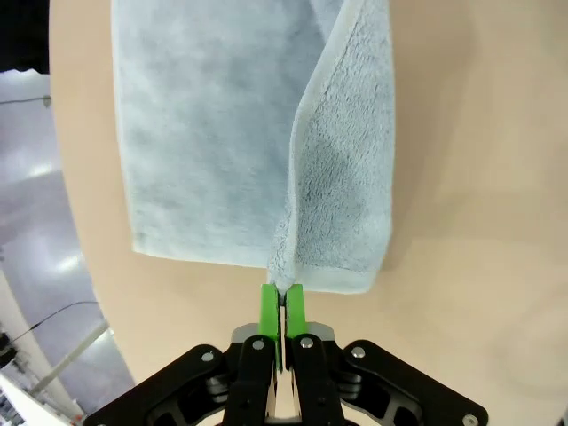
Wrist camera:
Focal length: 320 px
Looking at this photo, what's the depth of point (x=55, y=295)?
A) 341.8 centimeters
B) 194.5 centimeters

B

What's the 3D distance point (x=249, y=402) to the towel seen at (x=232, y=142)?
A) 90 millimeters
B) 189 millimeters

B

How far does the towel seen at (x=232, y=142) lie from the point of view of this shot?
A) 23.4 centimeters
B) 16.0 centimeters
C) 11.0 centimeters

A

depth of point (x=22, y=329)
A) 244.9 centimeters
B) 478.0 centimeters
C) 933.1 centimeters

A

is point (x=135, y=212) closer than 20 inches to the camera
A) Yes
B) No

A

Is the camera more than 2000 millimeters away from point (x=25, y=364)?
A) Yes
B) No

A

